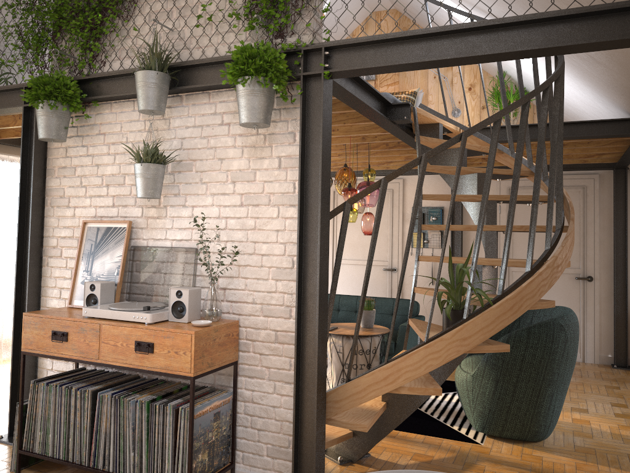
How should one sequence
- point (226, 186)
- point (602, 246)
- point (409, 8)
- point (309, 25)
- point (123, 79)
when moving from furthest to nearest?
point (409, 8) > point (602, 246) > point (123, 79) > point (226, 186) > point (309, 25)

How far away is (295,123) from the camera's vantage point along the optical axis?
3.13 metres

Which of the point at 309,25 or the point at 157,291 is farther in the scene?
the point at 157,291

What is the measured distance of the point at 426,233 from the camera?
24.7 feet

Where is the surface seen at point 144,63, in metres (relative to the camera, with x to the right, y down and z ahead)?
(-1.05, -0.92, 3.34)

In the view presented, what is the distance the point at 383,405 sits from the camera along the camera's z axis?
337 centimetres

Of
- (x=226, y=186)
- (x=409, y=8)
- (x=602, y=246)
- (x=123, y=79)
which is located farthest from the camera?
(x=409, y=8)

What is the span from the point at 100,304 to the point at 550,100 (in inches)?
135

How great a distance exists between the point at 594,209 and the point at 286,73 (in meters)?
5.16

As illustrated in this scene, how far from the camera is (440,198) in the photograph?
406cm

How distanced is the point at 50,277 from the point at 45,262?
117 millimetres

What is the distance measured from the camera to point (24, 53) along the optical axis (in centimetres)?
391

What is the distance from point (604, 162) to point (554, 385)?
3388 mm

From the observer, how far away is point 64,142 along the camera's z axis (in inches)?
152

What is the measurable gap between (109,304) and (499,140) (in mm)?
3544

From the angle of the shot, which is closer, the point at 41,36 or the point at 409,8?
the point at 41,36

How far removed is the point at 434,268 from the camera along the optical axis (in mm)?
7469

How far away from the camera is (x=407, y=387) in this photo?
2962mm

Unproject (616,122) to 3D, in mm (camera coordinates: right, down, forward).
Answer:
(2546, -762, 4599)

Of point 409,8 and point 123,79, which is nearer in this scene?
point 123,79

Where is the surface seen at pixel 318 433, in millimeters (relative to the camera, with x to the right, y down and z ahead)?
(18, 1176, 2908)

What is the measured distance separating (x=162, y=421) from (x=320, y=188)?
4.86ft

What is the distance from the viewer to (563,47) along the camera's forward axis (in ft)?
8.19
